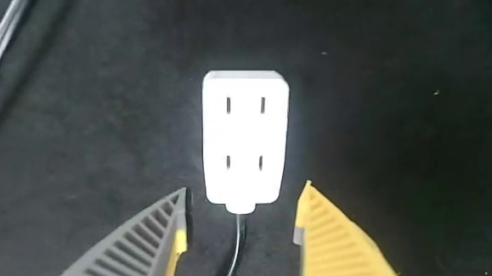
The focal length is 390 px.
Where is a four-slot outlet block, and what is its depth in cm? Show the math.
Position in the image: (246, 137)
Edges: (203, 142), (285, 142)
Size in the image = 285 - 203 = 82 px
Physical size: about 2.9 cm
Distance = focal length * physical size / size in the image = 390 * 2.9 / 82 = 13.8 cm
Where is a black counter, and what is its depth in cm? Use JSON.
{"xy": [390, 43], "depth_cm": 14.2}
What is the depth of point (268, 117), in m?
0.132
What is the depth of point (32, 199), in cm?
17.5
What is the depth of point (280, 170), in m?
0.140
